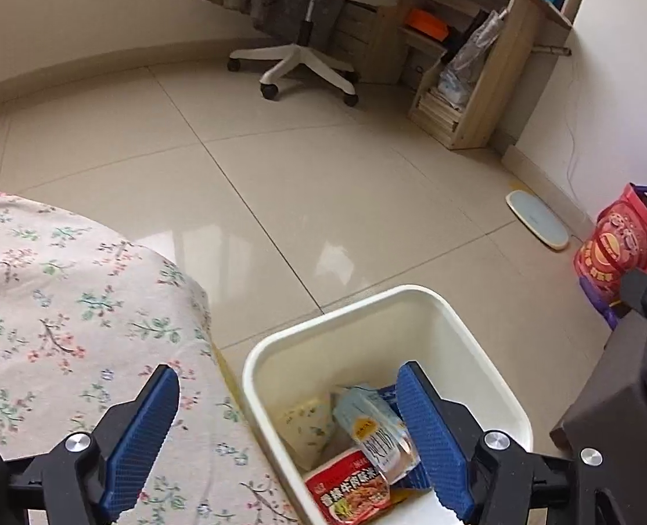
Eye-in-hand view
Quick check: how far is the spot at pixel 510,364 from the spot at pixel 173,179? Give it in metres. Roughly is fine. About 0.87 m
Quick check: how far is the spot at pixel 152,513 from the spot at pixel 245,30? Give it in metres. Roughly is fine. About 1.76 m
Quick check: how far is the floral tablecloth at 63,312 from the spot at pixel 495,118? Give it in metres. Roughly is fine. About 1.54 m
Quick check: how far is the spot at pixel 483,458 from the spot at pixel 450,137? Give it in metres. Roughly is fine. About 1.37 m
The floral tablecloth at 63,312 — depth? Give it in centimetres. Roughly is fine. About 24 cm
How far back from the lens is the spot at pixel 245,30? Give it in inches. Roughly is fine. About 55 in
